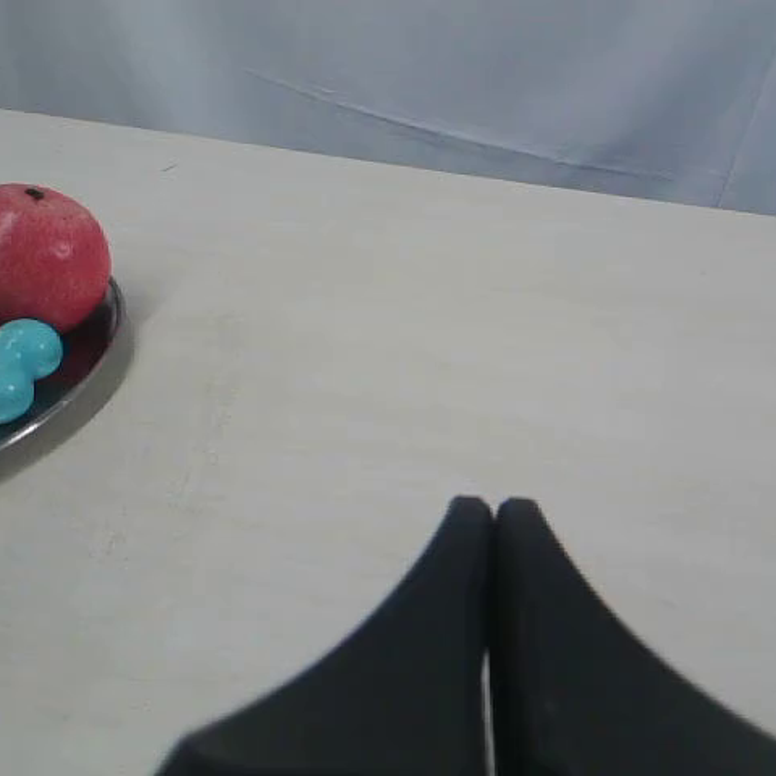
For the fingertips to be even with the bone, the arm must advance 23 cm.
The distance separating the plate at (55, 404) from the fingertips is 32 cm.
Lining my fingers up with the bone takes a sideways move of 21 cm to the left.
